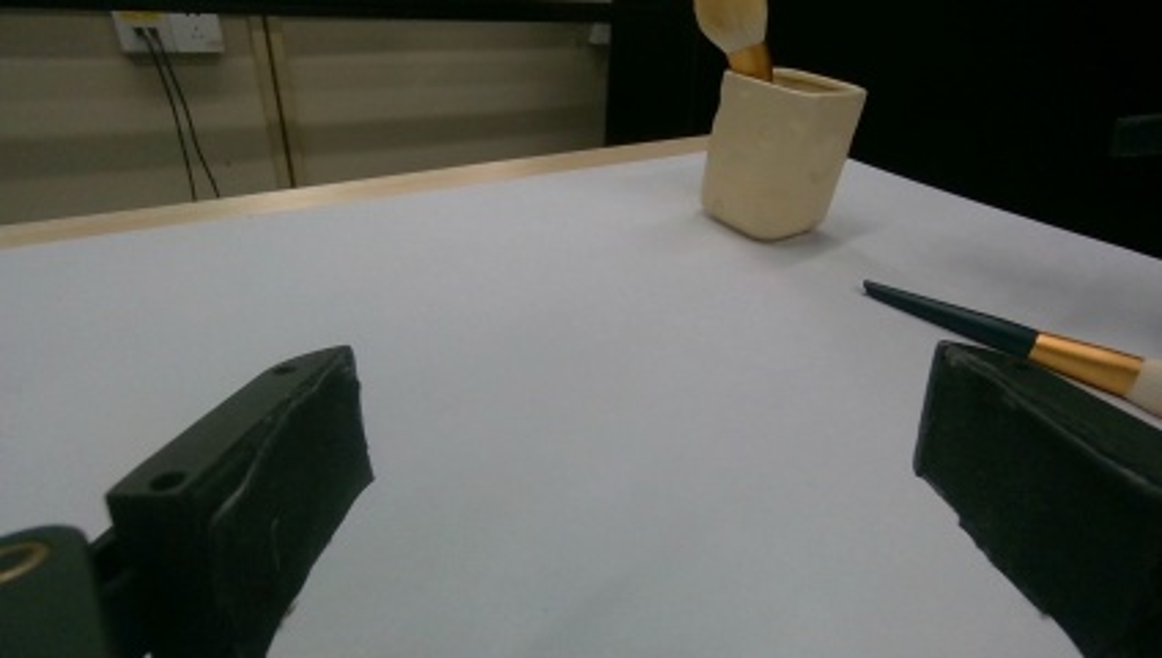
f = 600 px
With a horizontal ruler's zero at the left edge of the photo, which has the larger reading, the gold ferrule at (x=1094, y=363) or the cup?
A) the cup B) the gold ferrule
B)
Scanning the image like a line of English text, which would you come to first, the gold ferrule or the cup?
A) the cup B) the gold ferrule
A)
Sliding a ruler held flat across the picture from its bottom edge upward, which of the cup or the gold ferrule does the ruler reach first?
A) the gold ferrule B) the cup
A)
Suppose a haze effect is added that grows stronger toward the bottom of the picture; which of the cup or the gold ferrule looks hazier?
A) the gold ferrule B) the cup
A)
